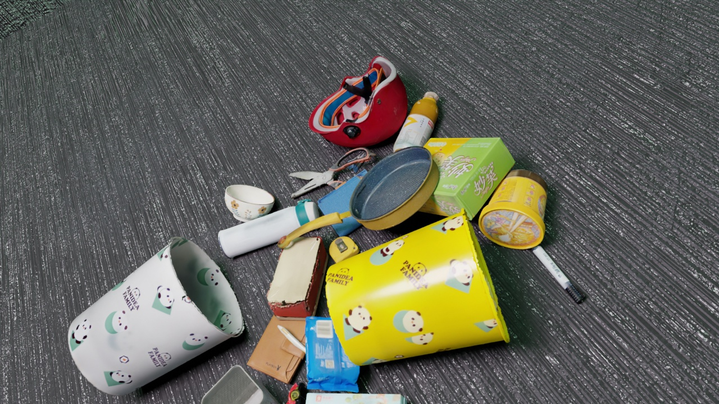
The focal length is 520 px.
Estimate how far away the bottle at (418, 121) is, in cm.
119.3
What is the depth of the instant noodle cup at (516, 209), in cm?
97.5
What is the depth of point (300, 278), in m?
0.992
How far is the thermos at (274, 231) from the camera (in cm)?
114.9
